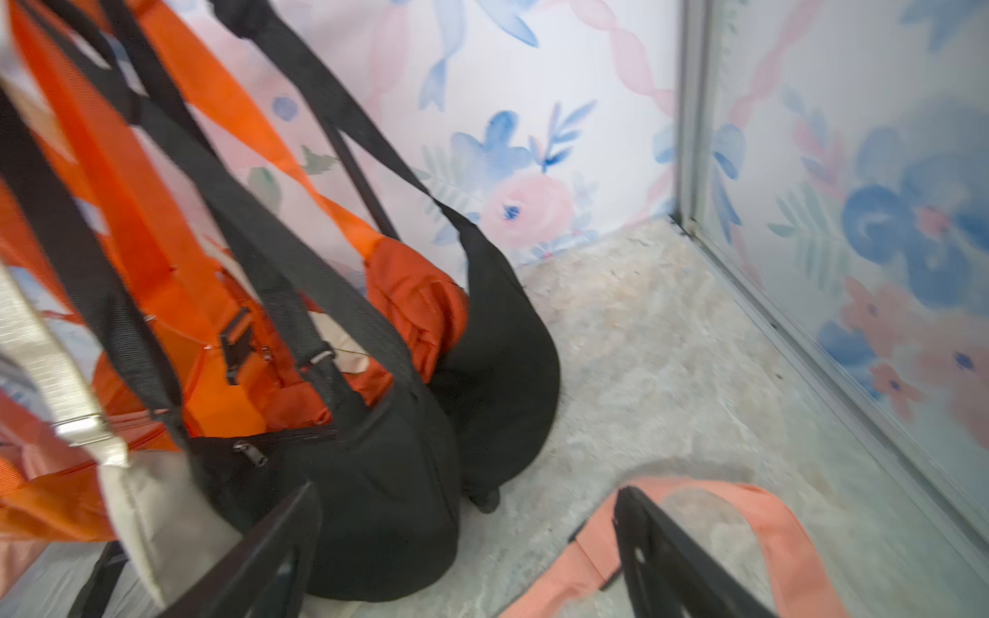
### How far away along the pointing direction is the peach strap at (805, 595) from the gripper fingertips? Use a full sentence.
The approach depth from the fingertips to the peach strap at (805, 595) is about 71 mm.

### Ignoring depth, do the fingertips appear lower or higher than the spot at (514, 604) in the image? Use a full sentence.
In the image, the fingertips appear higher than the spot at (514, 604).

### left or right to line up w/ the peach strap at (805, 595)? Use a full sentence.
Horizontally, the peach strap at (805, 595) is offset from the gripper to the right.

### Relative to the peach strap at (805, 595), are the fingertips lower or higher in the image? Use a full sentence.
The fingertips are higher in the image.

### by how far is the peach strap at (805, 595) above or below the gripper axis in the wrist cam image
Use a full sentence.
Looking through the wrist camera, the vertical separation between the gripper's forward line and the peach strap at (805, 595) is 184 mm down.

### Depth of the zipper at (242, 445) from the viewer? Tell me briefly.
The zipper at (242, 445) is at a depth of 331 mm.

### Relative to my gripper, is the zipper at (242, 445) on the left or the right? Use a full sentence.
Compared with the jaws, the zipper at (242, 445) is off to the left.

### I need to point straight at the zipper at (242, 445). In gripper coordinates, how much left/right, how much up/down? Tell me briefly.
Shift 222 mm left and 168 mm down.

